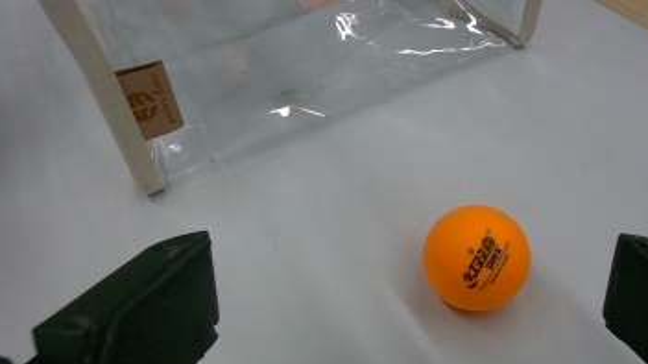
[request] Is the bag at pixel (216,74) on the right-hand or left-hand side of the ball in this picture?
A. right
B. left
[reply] B
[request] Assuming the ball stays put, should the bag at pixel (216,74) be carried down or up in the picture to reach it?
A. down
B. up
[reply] A
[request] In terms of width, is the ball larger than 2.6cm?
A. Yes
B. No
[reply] A
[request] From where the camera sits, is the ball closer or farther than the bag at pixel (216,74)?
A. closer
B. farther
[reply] A
